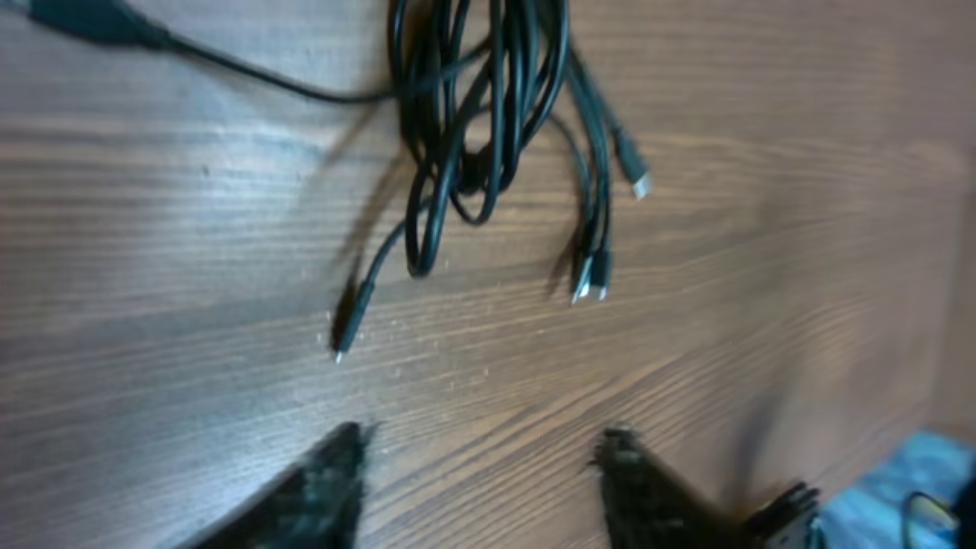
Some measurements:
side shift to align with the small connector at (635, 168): Right 9.3 cm.
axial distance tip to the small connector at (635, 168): 24.4 cm.
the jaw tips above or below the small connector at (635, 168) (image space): Below.
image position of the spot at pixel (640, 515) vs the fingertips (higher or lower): Lower.
